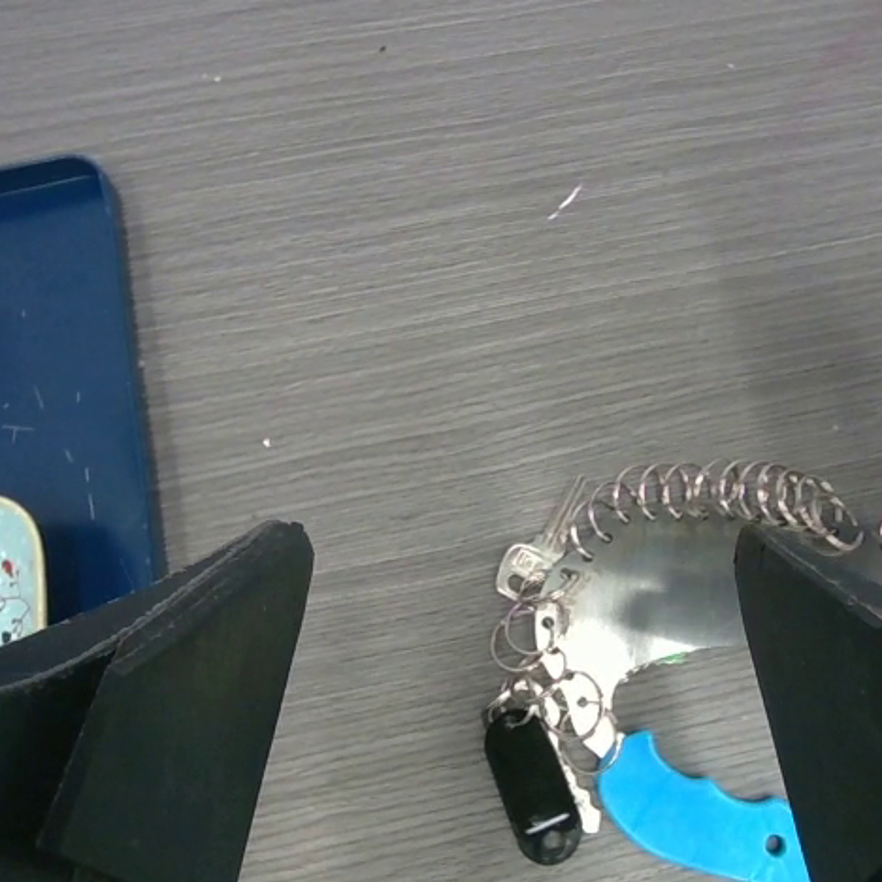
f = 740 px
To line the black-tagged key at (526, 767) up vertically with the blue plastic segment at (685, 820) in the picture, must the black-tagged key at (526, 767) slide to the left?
no
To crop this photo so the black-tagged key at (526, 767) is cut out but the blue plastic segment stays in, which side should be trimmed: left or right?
left
